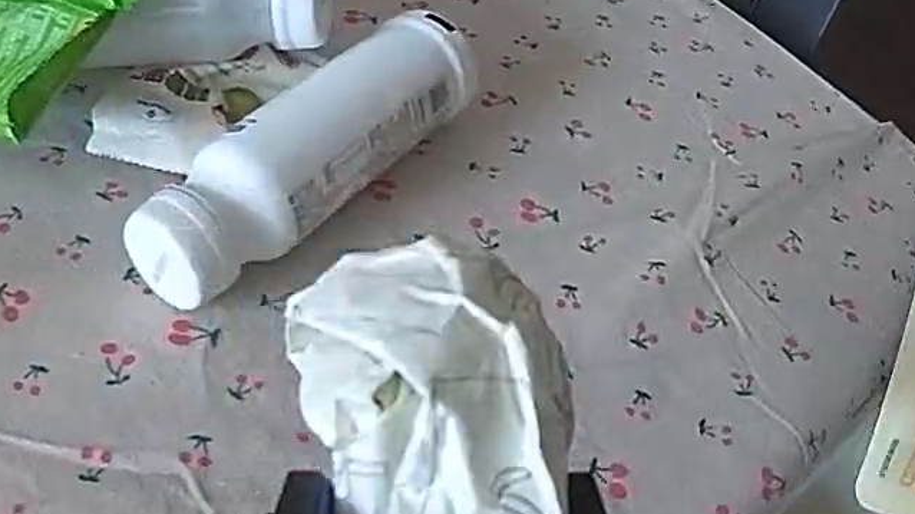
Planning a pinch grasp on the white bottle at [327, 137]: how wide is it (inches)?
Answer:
About 1.8 inches
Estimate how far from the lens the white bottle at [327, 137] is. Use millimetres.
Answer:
About 311 millimetres
